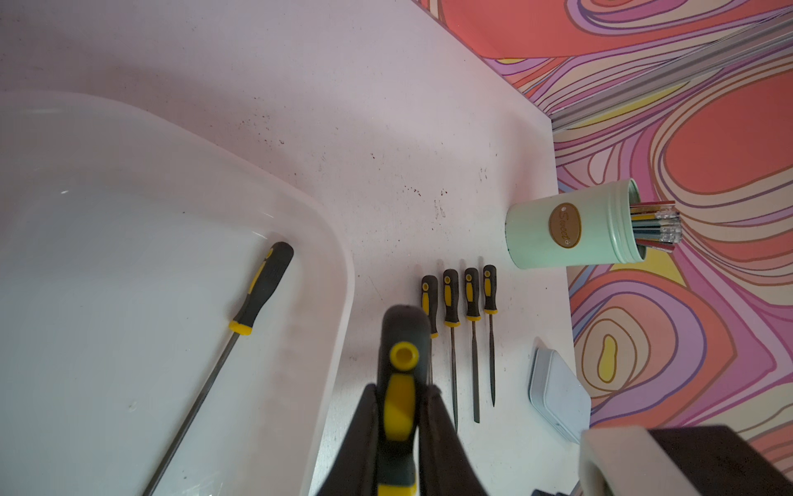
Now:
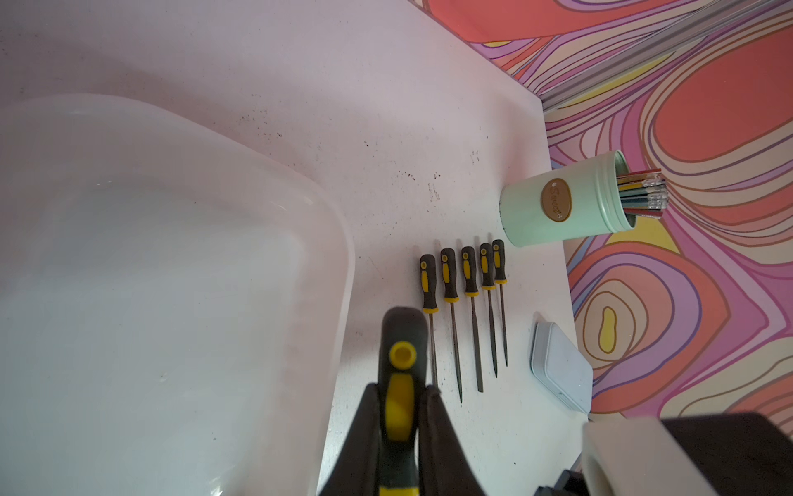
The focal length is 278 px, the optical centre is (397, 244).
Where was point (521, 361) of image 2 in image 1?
[520, 390]
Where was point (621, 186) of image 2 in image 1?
[633, 216]
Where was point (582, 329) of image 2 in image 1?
[581, 356]
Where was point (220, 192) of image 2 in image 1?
[212, 202]
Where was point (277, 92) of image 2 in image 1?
[282, 97]
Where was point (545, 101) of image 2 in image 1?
[555, 120]
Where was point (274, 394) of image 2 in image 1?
[257, 425]
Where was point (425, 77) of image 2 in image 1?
[437, 90]
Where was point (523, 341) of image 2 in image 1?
[523, 368]
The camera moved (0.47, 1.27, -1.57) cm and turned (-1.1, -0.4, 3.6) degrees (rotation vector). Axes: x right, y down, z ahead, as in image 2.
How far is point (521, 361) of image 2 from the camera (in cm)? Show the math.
Match in image 1: (520, 390)
Lens distortion: small, but non-square pixels can throw off triangulation
Depth by eye ≈ 44.0 cm
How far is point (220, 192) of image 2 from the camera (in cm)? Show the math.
Match in image 1: (212, 202)
Lens distortion: small
With the camera's turn undone = (212, 202) rotated by (1.1, 0.4, -3.6) degrees = (212, 208)
Shift in y = 208 - 192 = 16 px
Pixels from centre = 208 - 244 = -36 px
Depth = (focal length × move down - pixels from centre × move ahead) / shift = (278 × 1.27 - (-36) × (-1.57)) / 16 = (353.06 - 56.52) / 16 = 296.54 / 16 = 18.5 cm
